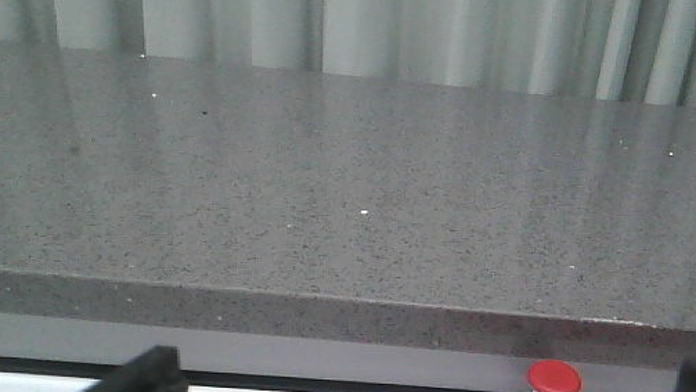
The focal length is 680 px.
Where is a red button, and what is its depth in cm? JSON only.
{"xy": [555, 380], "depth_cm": 48.4}
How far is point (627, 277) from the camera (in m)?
0.585
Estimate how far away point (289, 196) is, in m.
0.667
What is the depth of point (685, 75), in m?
1.090
